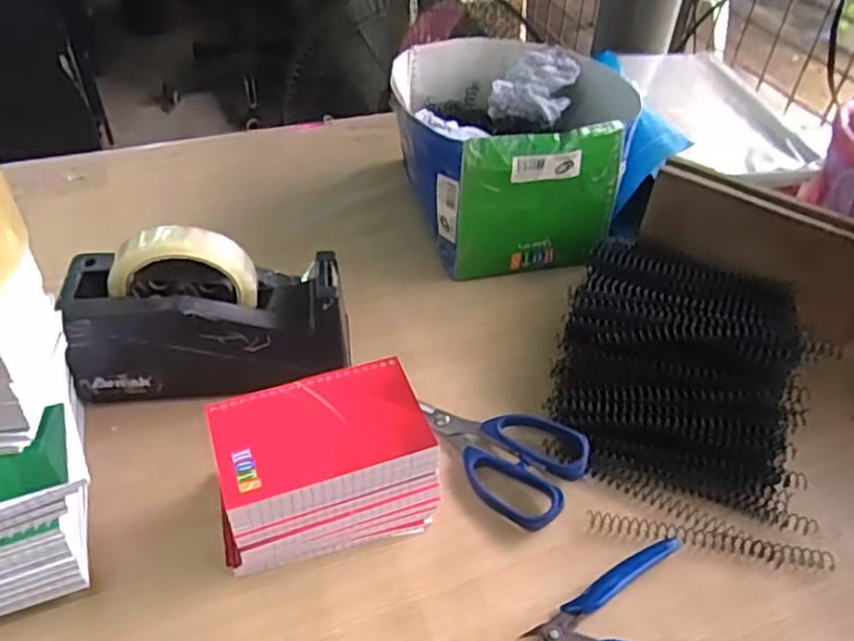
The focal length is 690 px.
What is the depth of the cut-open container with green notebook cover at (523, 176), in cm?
69.7
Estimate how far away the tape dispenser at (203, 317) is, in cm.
51.5
